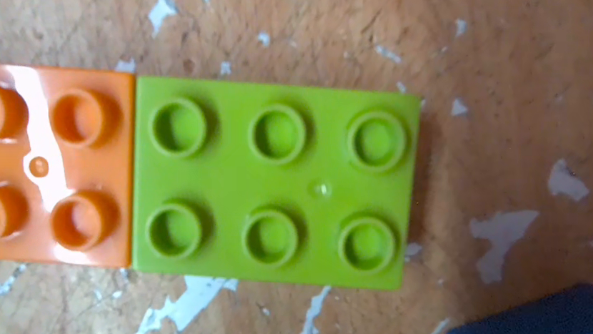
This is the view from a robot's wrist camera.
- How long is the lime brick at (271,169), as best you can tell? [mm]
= 49
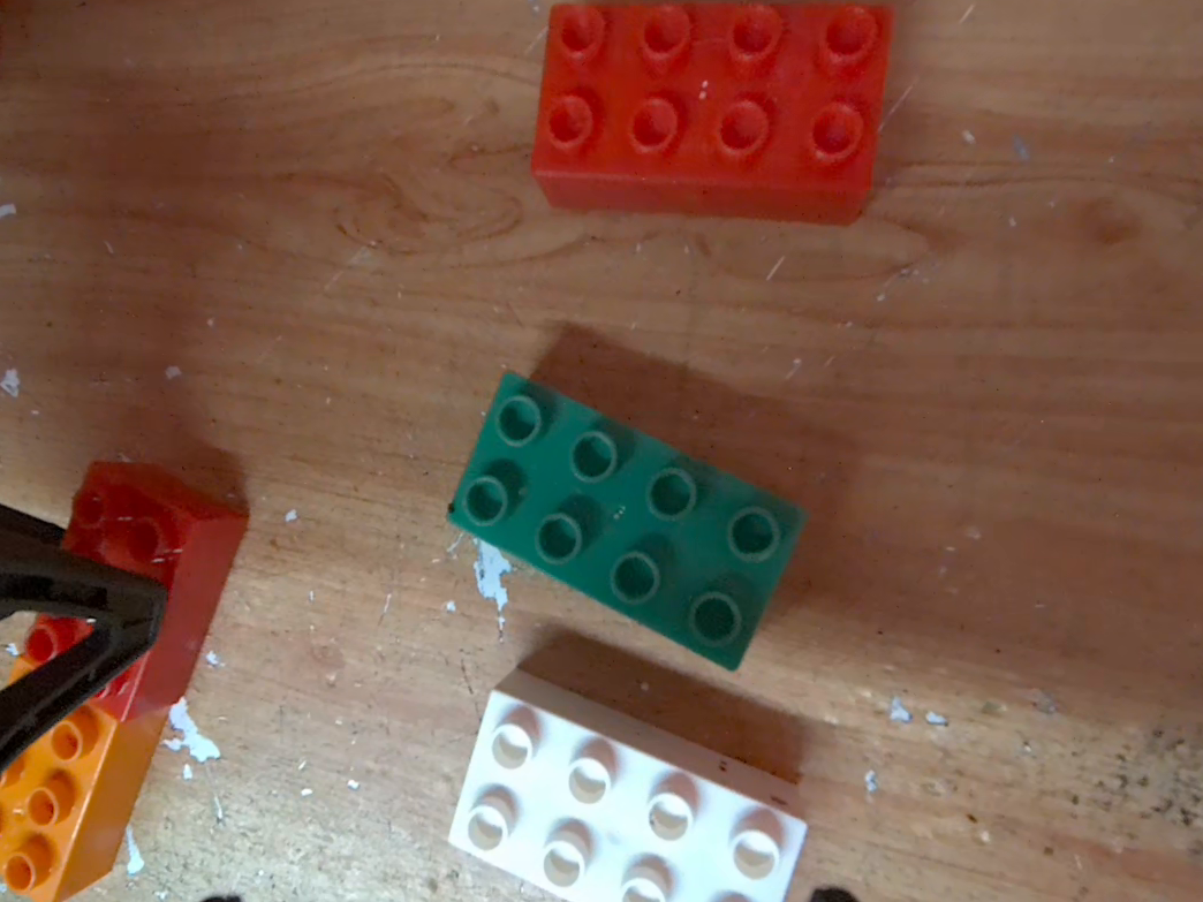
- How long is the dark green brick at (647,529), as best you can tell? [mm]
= 63
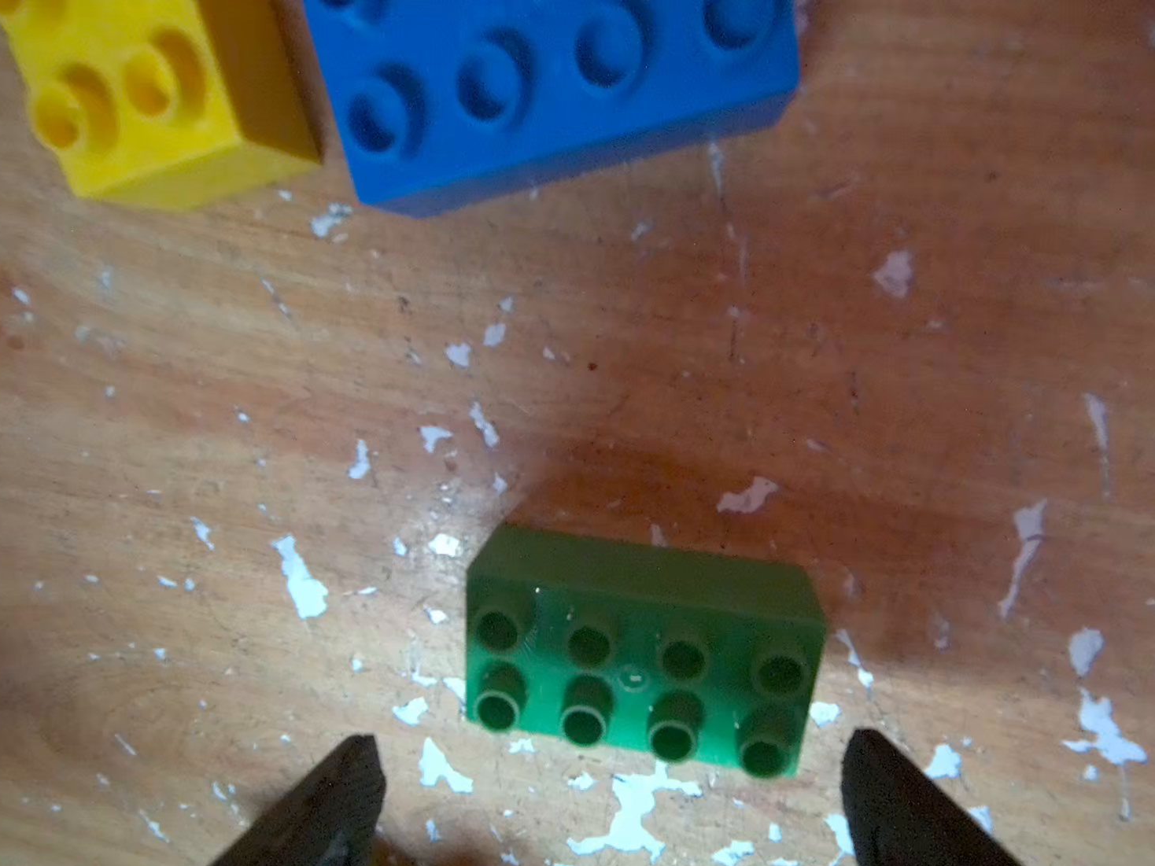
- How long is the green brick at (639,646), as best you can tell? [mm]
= 59
